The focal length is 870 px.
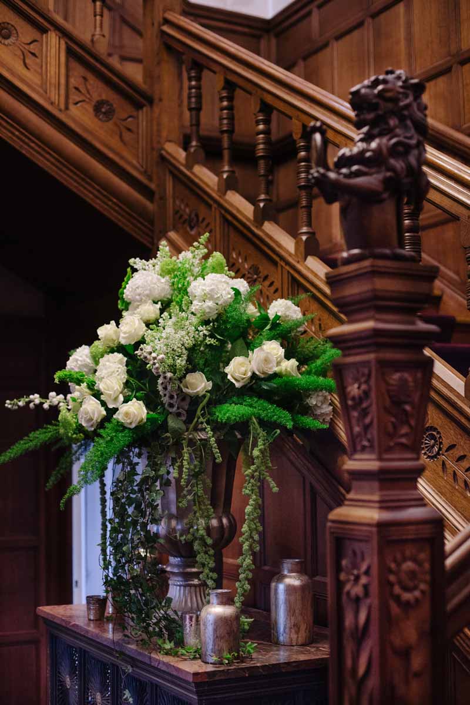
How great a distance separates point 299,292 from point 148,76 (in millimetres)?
1372

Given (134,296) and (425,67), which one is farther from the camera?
(425,67)

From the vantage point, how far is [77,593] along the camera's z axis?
16.0 ft

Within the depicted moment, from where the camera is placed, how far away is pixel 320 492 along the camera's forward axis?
256 cm

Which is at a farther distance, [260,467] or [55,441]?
[55,441]

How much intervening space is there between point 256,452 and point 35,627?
2.98 meters

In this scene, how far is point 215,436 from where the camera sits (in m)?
2.31

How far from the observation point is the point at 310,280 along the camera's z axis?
103 inches

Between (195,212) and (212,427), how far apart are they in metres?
1.18

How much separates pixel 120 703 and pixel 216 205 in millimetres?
1668

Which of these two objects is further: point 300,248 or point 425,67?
point 425,67

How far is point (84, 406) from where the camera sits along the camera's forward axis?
238 cm

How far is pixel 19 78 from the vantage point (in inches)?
126

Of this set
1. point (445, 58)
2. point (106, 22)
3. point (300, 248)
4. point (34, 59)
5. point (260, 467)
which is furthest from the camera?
point (106, 22)

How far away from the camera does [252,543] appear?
2.21m

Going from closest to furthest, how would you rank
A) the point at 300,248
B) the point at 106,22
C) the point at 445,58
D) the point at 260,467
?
the point at 260,467 → the point at 300,248 → the point at 445,58 → the point at 106,22

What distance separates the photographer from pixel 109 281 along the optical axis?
3.91 metres

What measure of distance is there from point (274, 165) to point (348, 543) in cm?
430

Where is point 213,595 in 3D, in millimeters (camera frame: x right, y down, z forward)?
(-52, 591, 2123)

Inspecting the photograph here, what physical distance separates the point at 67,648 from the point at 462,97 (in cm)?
293

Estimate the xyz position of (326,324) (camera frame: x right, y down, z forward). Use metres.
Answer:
(0.27, -0.08, 2.56)

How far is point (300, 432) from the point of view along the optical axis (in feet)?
8.09

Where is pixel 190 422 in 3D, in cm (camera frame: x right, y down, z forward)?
(-12, 19, 237)
